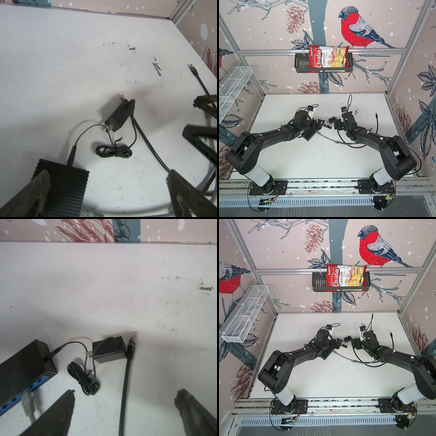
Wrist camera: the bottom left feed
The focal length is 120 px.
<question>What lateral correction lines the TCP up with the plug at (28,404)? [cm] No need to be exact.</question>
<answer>15 cm left.</answer>
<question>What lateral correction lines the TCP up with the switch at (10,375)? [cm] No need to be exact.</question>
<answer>19 cm left.</answer>
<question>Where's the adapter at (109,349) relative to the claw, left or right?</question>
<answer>Left.</answer>
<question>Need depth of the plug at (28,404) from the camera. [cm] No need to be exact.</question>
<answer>Roughly 18 cm.</answer>
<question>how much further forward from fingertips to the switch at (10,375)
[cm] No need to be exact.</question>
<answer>Roughly 8 cm.</answer>
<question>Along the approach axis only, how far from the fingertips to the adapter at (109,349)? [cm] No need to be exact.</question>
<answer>Roughly 9 cm.</answer>
